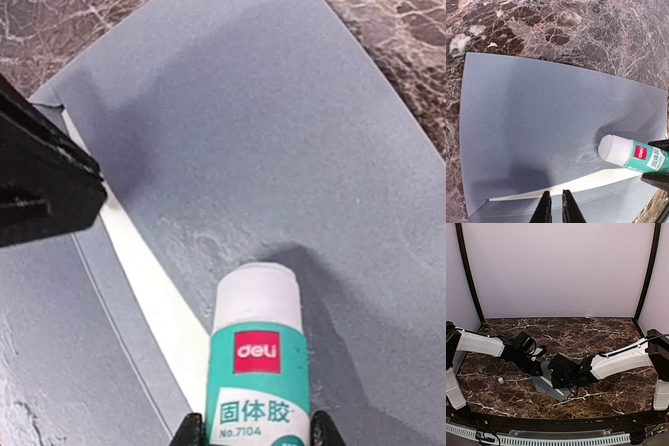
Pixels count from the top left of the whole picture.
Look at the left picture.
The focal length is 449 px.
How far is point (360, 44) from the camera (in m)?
0.126
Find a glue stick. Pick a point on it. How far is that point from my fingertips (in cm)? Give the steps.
Where the fingertips would meet: at (256, 430), depth ~ 9.4 cm
Glue stick: at (256, 378), depth ~ 8.3 cm
Forward = object depth - fingertip depth = 8.3 - 9.4 = -1.1 cm
Right of the fingertips ~ 0.0 cm
Down from the fingertips ~ -1.8 cm
Total distance = sqrt(forward**2 + right**2 + down**2) = sqrt((-1.1)**2 + 0.0**2 + (-1.8)**2) = 2.1 cm
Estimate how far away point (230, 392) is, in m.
0.082
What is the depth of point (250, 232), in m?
0.126
